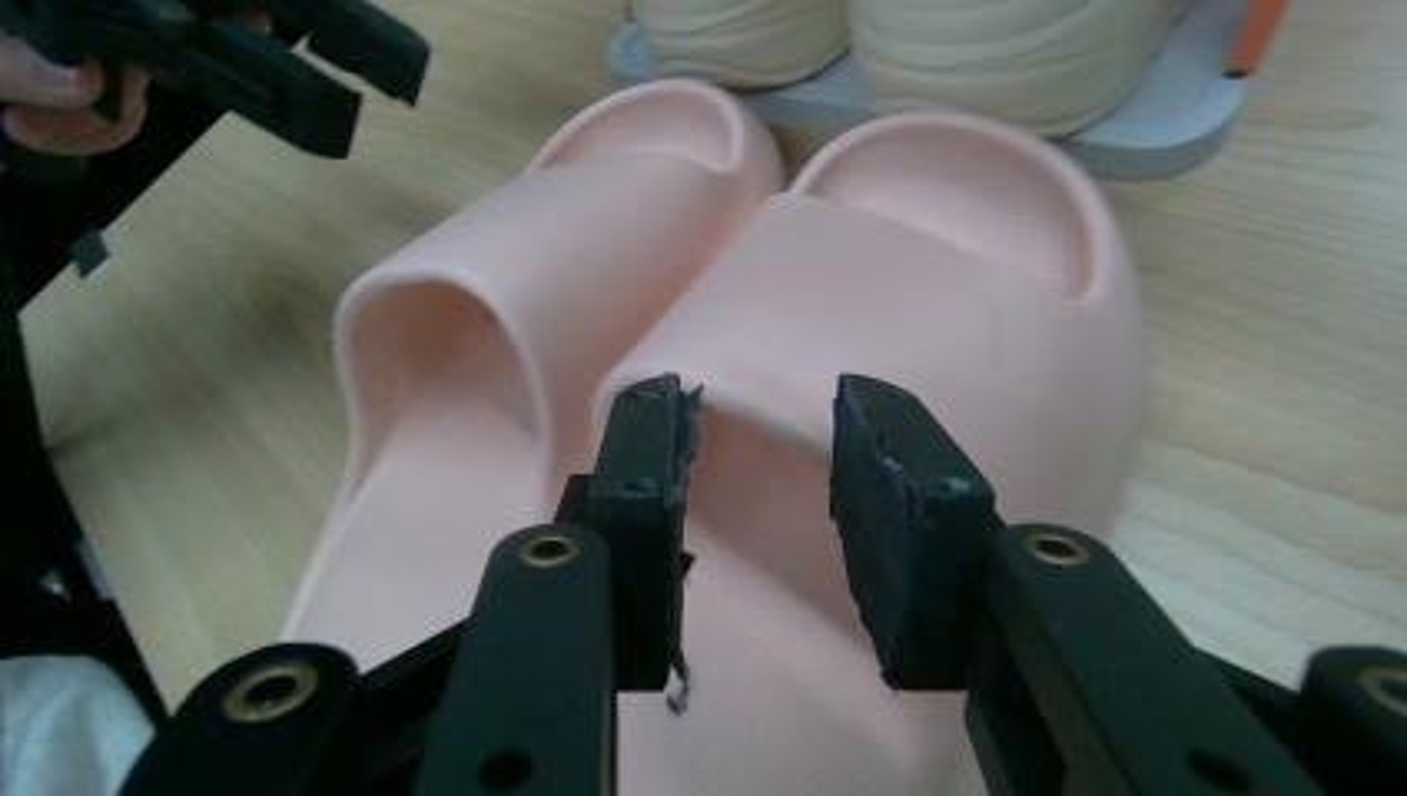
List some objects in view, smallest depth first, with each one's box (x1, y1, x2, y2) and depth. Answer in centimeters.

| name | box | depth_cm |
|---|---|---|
| pink slipper | [597, 113, 1142, 793] | 15.7 |
| cream shoe | [850, 0, 1195, 136] | 18.8 |
| pink slipper | [285, 80, 780, 667] | 21.6 |

